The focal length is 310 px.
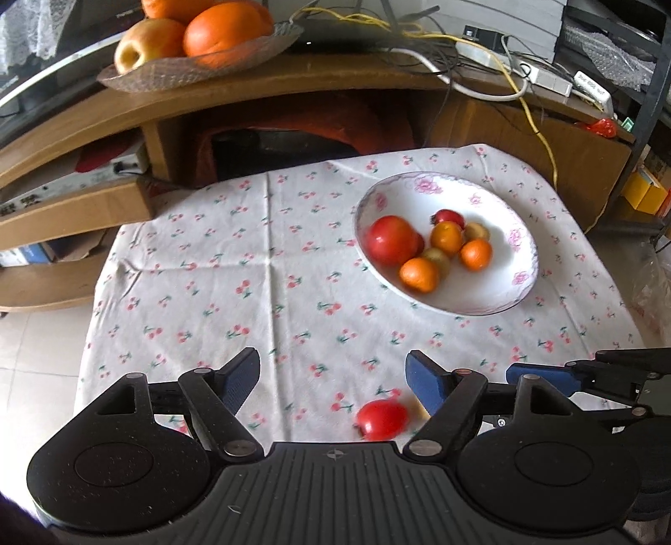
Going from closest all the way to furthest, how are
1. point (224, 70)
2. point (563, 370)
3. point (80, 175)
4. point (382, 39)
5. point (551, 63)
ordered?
1. point (563, 370)
2. point (224, 70)
3. point (80, 175)
4. point (382, 39)
5. point (551, 63)

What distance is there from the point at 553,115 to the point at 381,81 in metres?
0.313

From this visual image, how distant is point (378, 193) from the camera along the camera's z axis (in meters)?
0.313

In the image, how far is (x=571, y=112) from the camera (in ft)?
1.157

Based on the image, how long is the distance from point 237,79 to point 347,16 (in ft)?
1.042

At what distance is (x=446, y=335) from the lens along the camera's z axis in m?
0.253

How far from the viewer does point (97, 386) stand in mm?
204

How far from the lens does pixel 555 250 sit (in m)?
0.313

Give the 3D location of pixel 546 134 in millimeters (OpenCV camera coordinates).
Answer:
(337, -236, 373)

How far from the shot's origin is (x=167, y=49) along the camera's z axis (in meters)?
0.215

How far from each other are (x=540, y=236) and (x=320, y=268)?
0.272m

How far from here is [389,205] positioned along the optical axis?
0.321m

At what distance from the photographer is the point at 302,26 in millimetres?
364

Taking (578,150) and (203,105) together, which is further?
(578,150)

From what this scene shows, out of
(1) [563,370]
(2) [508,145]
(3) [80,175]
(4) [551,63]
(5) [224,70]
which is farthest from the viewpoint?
(4) [551,63]

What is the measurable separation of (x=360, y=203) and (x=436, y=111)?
0.299 metres

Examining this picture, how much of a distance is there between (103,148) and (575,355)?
619 mm

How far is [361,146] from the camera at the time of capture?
40.2 cm

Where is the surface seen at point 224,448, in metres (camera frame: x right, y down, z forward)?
(-0.025, 0.037, 0.061)

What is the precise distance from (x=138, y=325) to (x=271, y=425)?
154 millimetres

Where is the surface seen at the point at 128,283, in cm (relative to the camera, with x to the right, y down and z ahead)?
(-21.1, 0.1, 27.1)

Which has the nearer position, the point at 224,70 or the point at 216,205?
the point at 224,70

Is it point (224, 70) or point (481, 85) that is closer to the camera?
point (224, 70)
